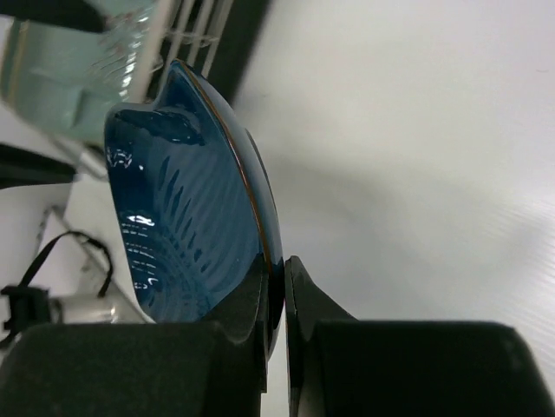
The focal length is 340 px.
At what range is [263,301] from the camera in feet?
0.321

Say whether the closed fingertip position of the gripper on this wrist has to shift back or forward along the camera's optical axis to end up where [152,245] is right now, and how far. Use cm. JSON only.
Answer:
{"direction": "forward", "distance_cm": 3.5}

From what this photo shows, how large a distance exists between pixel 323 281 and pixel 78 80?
0.406 meters

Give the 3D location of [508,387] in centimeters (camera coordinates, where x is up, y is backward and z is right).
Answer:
(-1.6, -3.1, 2.0)

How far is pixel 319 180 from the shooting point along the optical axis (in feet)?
1.192

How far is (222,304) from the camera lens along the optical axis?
0.299 ft

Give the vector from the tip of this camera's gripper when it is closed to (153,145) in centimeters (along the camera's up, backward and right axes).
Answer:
(5.4, -1.8, -6.1)

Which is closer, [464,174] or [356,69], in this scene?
[464,174]

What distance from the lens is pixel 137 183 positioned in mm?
179

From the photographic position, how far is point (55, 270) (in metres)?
0.704

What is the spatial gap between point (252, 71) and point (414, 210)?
267 millimetres

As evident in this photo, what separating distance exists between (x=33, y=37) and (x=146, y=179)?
0.432 m

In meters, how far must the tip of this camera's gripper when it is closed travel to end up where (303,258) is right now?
0.222

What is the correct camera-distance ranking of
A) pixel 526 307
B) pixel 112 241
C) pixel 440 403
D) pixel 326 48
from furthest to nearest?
pixel 112 241
pixel 326 48
pixel 526 307
pixel 440 403

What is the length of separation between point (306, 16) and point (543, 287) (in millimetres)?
354

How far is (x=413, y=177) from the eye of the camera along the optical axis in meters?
0.307

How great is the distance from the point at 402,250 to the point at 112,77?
436 mm

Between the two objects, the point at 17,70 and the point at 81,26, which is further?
the point at 17,70

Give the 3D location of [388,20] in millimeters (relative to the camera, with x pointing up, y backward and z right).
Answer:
(189, -332, 102)

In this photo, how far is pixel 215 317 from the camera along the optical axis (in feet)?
0.271

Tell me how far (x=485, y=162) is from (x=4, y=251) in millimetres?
938

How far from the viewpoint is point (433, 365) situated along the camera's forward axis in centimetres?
3.2

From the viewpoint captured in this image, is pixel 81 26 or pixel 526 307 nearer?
pixel 81 26

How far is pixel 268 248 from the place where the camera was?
0.115 meters

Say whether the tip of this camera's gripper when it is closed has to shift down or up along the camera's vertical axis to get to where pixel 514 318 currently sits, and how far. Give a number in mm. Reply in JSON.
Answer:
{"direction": "down", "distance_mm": 58}

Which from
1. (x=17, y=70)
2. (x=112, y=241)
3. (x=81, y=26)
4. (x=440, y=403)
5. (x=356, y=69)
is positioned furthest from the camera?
(x=112, y=241)

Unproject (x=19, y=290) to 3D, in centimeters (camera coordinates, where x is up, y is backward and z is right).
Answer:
(-10.7, -46.4, -36.4)
